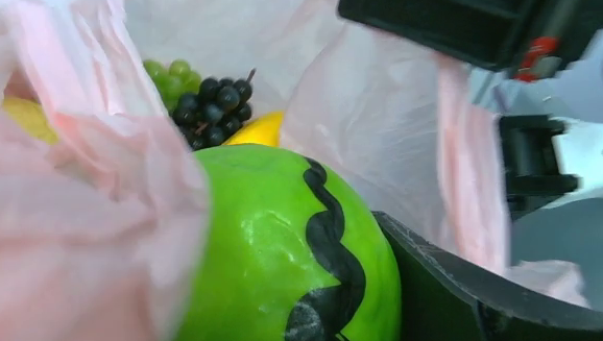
Input: The green striped fruit at (x=280, y=276) is how far from the camera? Give it in cm. Answer in JSON.
Output: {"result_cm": 8.6}
Input: Need to know the nearer one: the dark grapes at (x=215, y=110) or the surface at (x=201, y=336). Answer in JSON.
Output: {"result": "surface at (x=201, y=336)"}
Input: Depth to the surface at (x=305, y=227), please. Give it in cm. Answer in JSON.
Output: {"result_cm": 9.3}
Input: Would you say the surface at (x=322, y=309) is behind the surface at (x=551, y=199), depth-wise, from the camera's view? Answer in JSON.
Output: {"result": false}
